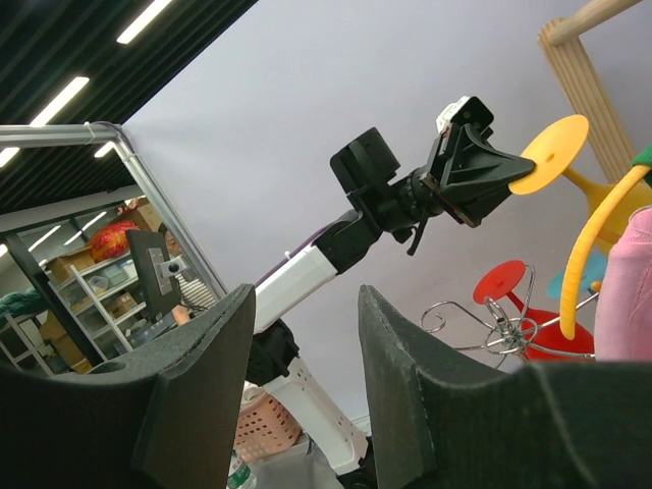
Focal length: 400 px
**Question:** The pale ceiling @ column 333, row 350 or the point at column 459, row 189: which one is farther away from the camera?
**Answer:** The camera can't see the pale ceiling from here.

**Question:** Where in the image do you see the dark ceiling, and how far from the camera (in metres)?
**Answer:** column 61, row 31, 2.30 m

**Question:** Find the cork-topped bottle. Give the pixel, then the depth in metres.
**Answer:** No cork-topped bottle in view, so I can't say.

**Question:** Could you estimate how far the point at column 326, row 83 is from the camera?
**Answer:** From where the picture was taken, the point at column 326, row 83 is about 0.80 m away.

